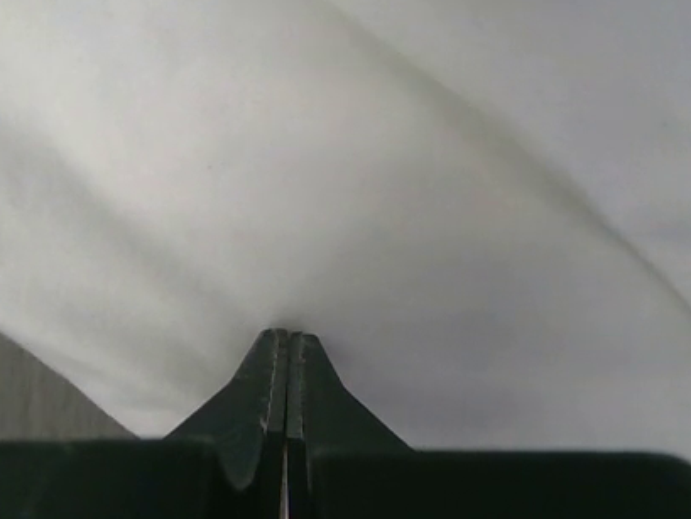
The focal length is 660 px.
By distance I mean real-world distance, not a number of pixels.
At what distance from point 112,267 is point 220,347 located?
0.029m

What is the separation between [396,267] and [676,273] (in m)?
0.060

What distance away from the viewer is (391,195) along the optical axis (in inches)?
5.46

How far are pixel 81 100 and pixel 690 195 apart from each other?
0.422 ft

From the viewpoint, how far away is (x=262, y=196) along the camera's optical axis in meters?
0.136

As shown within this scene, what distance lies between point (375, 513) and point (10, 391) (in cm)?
14.3

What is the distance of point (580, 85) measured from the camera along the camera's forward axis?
13.7 centimetres

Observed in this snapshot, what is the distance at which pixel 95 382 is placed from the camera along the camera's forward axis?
0.149 m

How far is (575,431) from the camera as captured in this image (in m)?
0.153

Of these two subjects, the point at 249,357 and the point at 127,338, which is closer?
the point at 249,357

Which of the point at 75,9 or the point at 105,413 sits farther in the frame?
the point at 105,413

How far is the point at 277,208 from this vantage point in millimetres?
136

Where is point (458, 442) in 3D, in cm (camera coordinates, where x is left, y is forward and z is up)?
(-2.6, 15.4, -4.2)

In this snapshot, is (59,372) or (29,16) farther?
(59,372)

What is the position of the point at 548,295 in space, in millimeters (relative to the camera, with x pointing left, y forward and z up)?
(-42, 141, -7)

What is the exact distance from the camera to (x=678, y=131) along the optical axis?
5.53 inches

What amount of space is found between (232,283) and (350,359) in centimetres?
3.2

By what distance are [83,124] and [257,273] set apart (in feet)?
0.154

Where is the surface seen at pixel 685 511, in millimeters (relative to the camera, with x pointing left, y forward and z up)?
(-17, 34, -13)

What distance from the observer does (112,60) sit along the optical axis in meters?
0.130

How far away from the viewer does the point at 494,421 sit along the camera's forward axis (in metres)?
0.152
